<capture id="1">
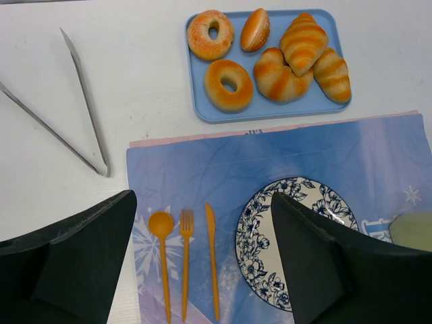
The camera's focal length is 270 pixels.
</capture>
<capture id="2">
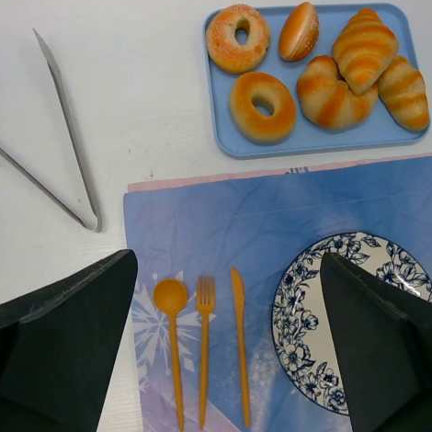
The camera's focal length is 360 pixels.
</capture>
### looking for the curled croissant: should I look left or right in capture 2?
Right.

